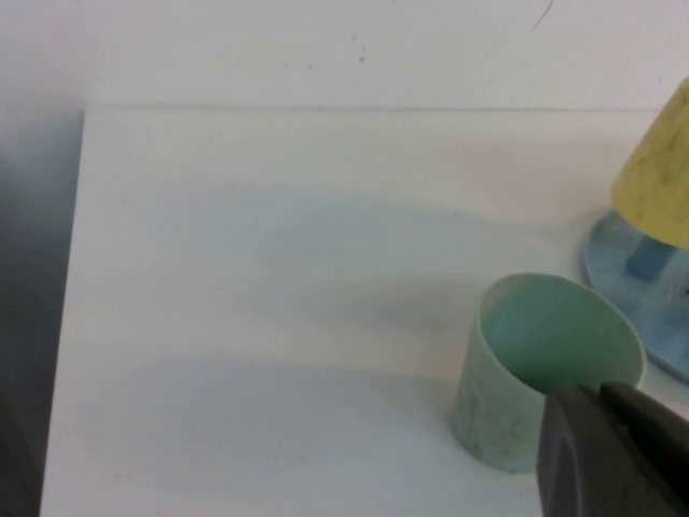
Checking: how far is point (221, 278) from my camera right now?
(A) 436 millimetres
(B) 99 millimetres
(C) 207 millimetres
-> A
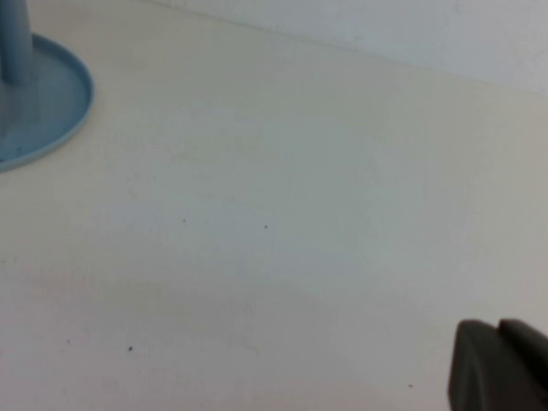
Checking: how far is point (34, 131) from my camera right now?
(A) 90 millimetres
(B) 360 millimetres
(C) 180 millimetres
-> B
